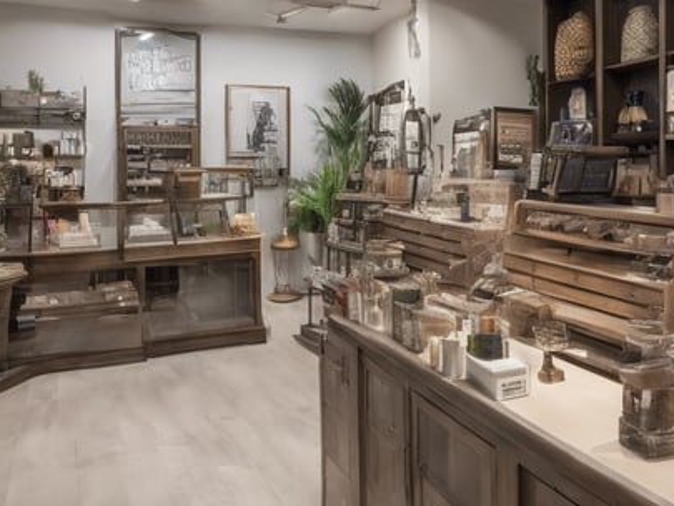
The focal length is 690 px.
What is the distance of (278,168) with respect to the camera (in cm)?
892

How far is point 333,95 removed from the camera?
8.95 meters

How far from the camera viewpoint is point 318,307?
25.9ft

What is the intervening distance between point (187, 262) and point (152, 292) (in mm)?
400

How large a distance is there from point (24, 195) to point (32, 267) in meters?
0.58

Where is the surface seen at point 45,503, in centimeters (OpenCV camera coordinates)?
(-143, 123, 342)

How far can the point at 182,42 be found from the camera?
8.31 metres

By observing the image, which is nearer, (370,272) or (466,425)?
(466,425)

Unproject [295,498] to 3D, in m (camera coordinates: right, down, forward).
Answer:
(-0.21, 1.22, 3.45)

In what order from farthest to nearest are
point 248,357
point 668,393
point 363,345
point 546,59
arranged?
point 248,357
point 546,59
point 363,345
point 668,393

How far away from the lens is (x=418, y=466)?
2.16m

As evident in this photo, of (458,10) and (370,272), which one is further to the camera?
(458,10)

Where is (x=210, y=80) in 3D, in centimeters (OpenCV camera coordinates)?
(-155, -211, 851)

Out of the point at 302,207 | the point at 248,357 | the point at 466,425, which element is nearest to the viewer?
the point at 466,425

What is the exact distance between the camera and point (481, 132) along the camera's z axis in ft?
20.1

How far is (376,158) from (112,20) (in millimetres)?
3466

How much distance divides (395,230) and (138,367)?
2635 mm

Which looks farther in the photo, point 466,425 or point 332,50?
point 332,50

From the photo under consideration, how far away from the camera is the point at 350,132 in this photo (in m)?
8.78

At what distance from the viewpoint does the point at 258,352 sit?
248 inches

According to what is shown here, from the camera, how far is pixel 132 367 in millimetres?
5846

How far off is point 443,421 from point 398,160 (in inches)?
234

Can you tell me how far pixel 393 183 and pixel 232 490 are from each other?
3315 millimetres
